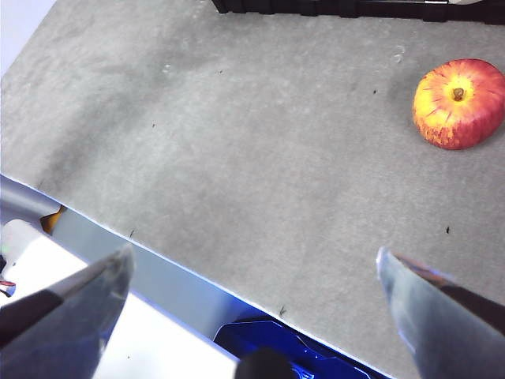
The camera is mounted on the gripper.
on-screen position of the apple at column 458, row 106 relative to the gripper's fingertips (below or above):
Above
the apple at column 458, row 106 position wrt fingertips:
Right by 6 in, up by 1 in, forward by 7 in
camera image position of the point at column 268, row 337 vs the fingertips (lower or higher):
Lower
